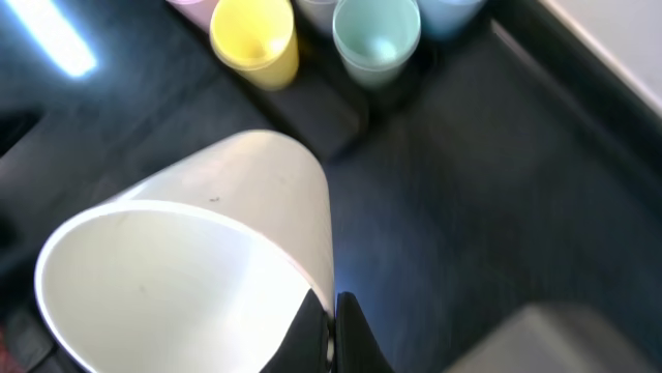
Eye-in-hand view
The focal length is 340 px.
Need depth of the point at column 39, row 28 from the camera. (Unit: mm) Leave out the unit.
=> 415
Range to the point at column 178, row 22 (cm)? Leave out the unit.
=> 40.3
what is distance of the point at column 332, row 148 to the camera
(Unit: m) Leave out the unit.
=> 0.362
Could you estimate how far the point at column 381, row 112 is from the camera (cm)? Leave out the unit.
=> 36.1
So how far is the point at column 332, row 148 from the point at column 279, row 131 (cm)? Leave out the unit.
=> 6.3
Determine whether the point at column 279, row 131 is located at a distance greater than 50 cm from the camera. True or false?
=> False.
